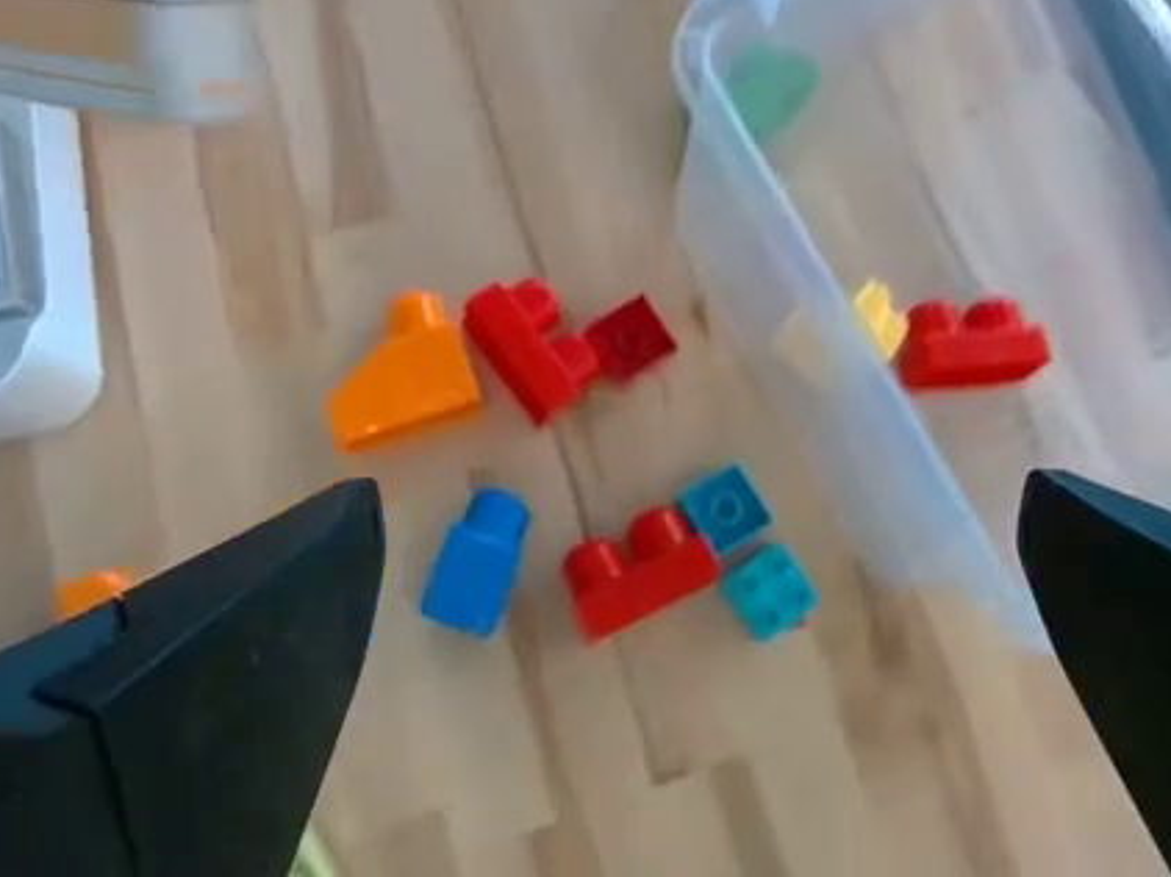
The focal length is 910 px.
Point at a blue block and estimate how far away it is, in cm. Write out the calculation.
Location: (481, 559)
Edges: (458, 628), (499, 490)
Span in pixels = √((499 − 458)² + (628 − 490)²) = 144 px
True span ≈ 5.9 cm
Depth = focal length × true span / span in pixels = 910 × 5.9 / 144 = 37.3 cm
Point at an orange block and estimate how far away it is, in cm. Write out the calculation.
Location: (400, 373)
Edges: (330, 391), (464, 345)
Span in pixels = √((464 − 330)² + (391 − 345)²) = 142 px
True span ≈ 5.9 cm
Depth = focal length × true span / span in pixels = 910 × 5.9 / 142 = 37.8 cm
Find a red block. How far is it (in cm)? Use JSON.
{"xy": [975, 339], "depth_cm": 42.4}
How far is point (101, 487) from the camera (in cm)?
39.0
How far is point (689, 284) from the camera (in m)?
0.450
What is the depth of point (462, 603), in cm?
36.9
